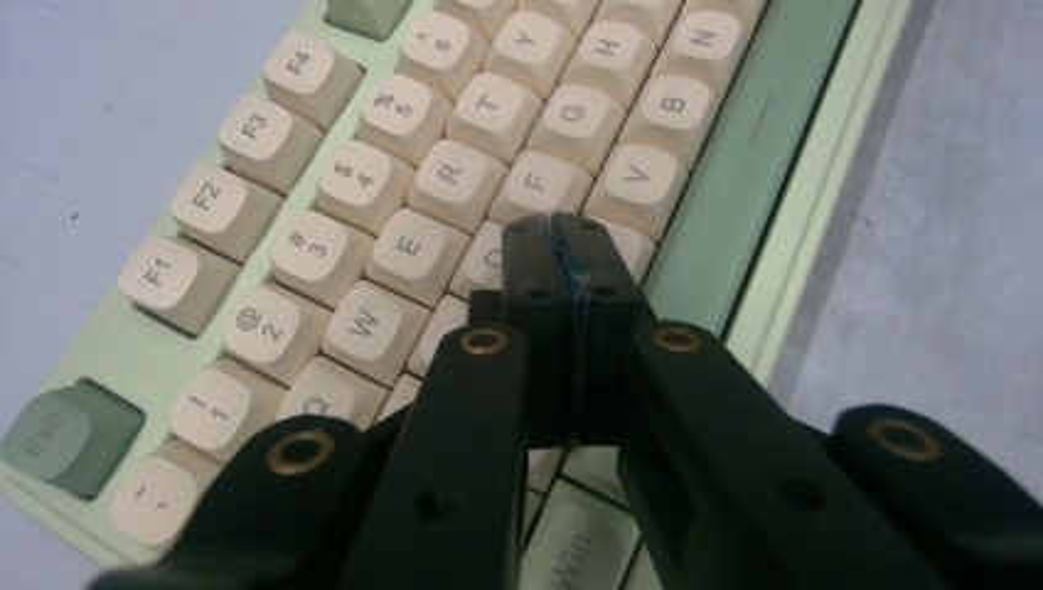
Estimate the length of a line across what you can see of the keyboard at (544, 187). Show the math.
Actual size ~ 18.5 cm
Edge pixels: (93, 322), (873, 90)
Apparent size = sqrt((873 - 93)**2 + (322 - 90)**2) = 814 px
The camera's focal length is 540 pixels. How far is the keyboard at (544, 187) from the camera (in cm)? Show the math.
Depth = focal length * actual size / apparent size = 540 * 18.5 / 814 = 12.3 cm
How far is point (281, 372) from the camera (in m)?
0.109
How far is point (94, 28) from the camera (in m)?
0.201
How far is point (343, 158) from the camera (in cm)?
11.8
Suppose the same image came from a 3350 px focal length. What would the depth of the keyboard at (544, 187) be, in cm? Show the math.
Depth = focal length * actual size / apparent size = 3350 * 18.5 / 814 = 76.1 cm
